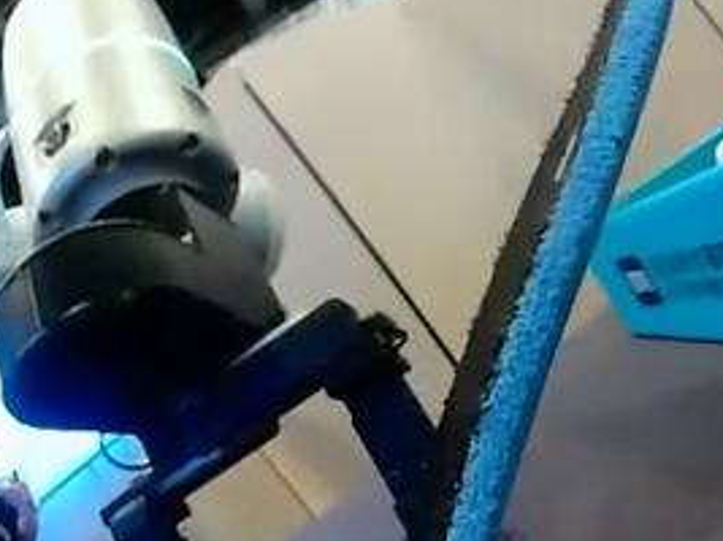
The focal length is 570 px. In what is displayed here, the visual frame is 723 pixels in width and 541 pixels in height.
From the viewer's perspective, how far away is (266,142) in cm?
167.1

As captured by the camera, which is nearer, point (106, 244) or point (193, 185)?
point (106, 244)

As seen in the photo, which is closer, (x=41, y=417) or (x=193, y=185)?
(x=41, y=417)

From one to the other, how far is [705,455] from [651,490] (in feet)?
0.14

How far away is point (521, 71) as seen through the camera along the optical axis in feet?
5.72

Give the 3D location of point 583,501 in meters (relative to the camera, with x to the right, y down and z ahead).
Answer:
(0.154, 0.156, 0.349)

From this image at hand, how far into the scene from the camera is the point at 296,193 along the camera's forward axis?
1654mm

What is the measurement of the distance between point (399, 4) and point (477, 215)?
79.8cm

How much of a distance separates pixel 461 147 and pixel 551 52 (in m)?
0.46

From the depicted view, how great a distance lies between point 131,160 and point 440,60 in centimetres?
174.7

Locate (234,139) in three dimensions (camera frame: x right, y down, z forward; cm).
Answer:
(-38.9, -41.2, 169.9)

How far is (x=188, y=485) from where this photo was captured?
18.9 cm

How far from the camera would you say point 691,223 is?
0.38 m

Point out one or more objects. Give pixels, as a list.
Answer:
- insole (521, 347)

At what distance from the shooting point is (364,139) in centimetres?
168.5

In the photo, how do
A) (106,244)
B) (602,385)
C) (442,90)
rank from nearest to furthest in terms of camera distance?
1. (106,244)
2. (602,385)
3. (442,90)

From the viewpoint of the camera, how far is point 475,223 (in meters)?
1.69

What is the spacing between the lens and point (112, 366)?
0.15 metres
